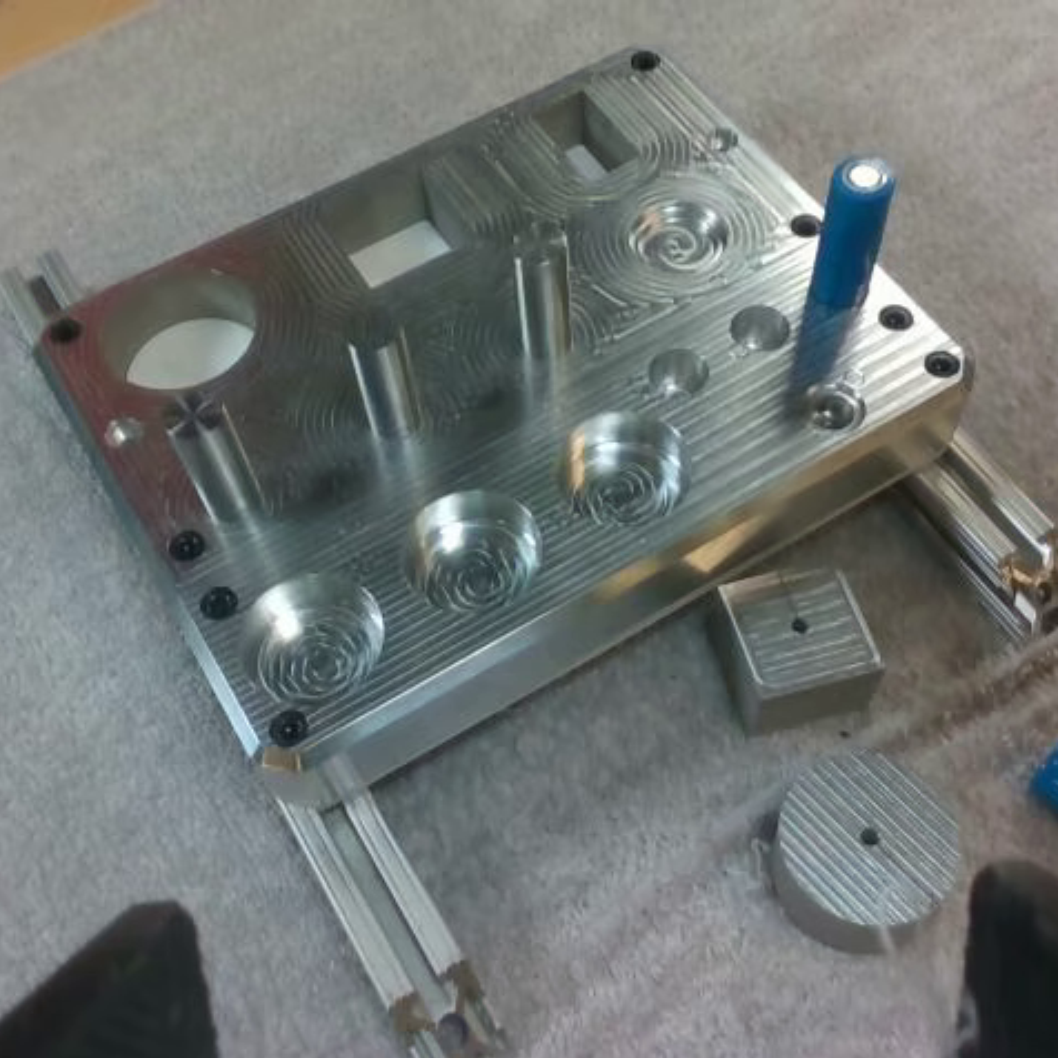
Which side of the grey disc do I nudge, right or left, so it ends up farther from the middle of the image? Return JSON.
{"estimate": "left"}
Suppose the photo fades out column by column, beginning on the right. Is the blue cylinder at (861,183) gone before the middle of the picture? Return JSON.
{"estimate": "yes"}
